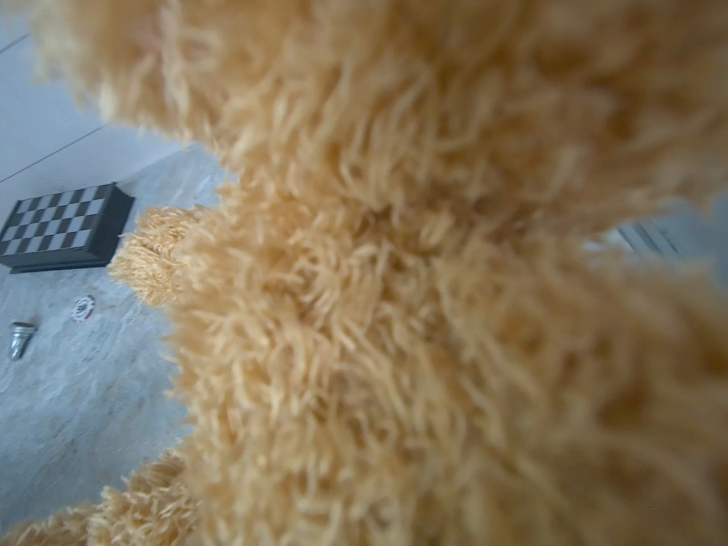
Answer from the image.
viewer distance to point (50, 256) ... 45.0 cm.
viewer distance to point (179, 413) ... 32.8 cm.
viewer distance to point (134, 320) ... 39.9 cm.
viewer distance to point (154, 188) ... 50.6 cm.
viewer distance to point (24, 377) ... 40.1 cm.
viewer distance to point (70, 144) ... 49.2 cm.
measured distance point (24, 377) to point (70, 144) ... 36.3 cm.
